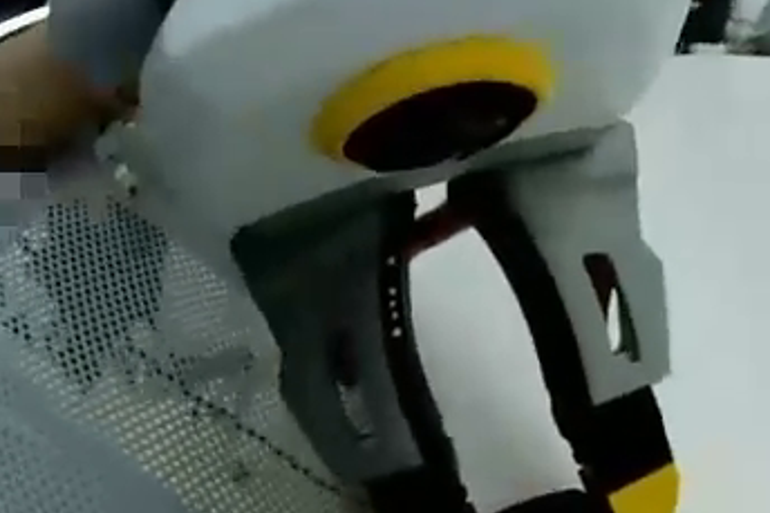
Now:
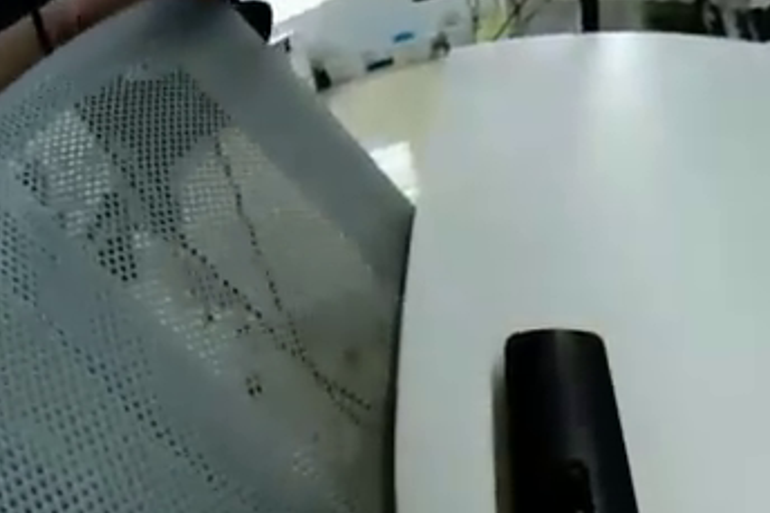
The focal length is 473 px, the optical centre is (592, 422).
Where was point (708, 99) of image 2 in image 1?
[664, 132]
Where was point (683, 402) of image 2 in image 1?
[717, 505]
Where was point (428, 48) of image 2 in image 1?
hidden
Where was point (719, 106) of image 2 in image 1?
[677, 138]
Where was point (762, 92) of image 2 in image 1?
[714, 114]
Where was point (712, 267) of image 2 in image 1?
[716, 342]
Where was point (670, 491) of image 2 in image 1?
out of view
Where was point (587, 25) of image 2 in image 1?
hidden
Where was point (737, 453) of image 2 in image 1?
out of view
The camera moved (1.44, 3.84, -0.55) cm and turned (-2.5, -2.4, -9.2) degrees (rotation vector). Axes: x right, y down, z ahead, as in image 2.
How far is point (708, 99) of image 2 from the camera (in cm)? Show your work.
In image 1: (664, 132)
Lens distortion: too large to triangulate
Estimated depth ≈ 35.7 cm
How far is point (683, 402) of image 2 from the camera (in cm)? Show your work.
In image 1: (717, 505)
Lens distortion: small
Corrected for the turn = (717, 505) rotated by (2.5, 2.4, 9.2) degrees = (724, 505)
Shift in y = 505 - 402 = 103 px
Pixels from centre = 505 - 422 = 83 px
Depth = (focal length · move down - pixels from centre · move ahead) / shift = (473 · 3.84 - 83 · (-0.55)) / 103 = (1816.32 - (-45.65)) / 103 = 1861.97 / 103 = 18.1 cm
